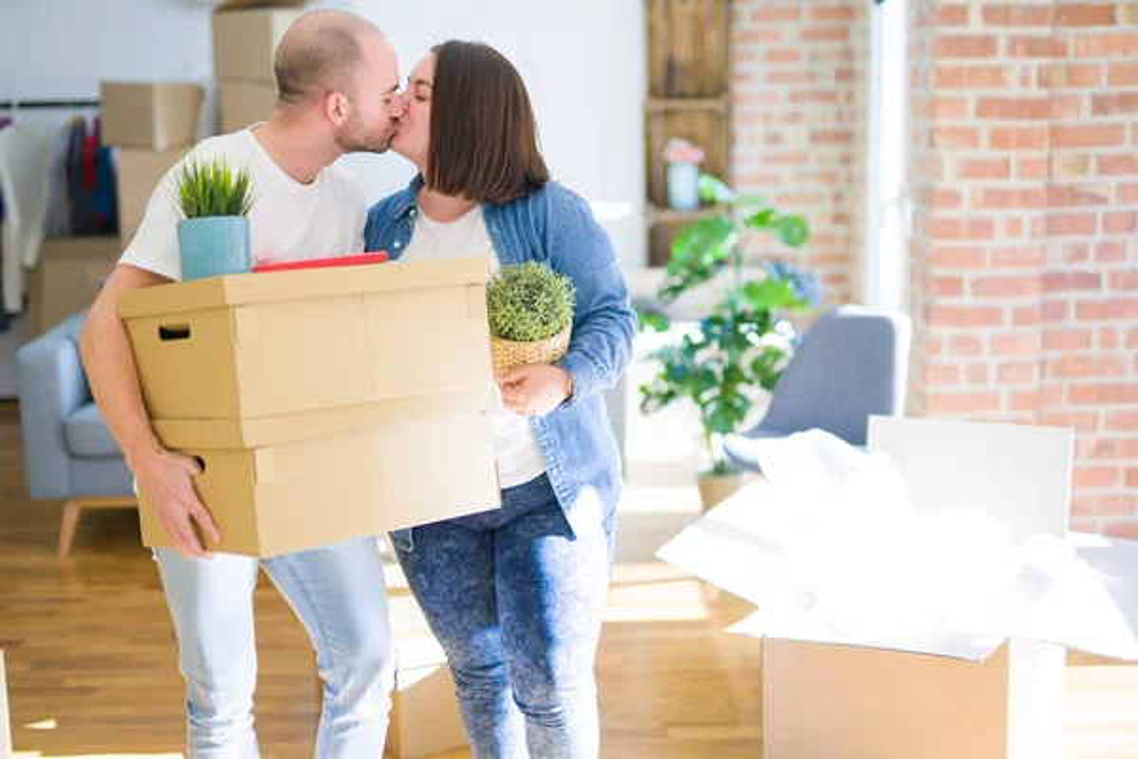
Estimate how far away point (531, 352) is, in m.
1.85
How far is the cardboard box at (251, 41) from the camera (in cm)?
525.0
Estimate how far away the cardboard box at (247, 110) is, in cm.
532.4
